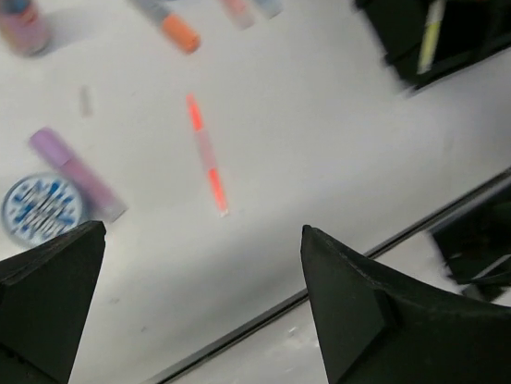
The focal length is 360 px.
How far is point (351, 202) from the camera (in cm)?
44.4
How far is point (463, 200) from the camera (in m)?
0.483
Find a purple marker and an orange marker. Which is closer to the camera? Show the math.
Purple marker: pixel (47, 143), depth ≈ 36.1 cm
Orange marker: pixel (203, 143), depth ≈ 41.3 cm
Compare the depths: 36.1 < 41.3
Closer: purple marker
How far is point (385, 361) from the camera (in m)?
0.074
